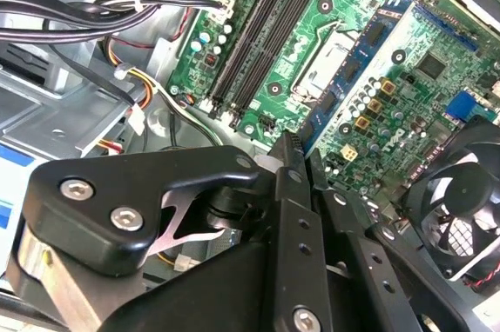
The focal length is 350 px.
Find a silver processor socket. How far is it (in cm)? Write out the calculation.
Pixel: (328, 56)
Endpoints: (304, 95), (347, 31)
Apparent size = sqrt((347 - 304)^2 + (95 - 31)^2) = 77 px
Physical size ≈ 6.0 cm
Depth = focal length * physical size / apparent size = 350 * 6.0 / 77 = 27.3 cm
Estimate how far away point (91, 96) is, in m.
0.220
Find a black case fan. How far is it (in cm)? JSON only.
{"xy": [476, 202], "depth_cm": 22.7}
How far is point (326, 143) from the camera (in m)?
0.322
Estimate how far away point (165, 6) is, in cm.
27.2
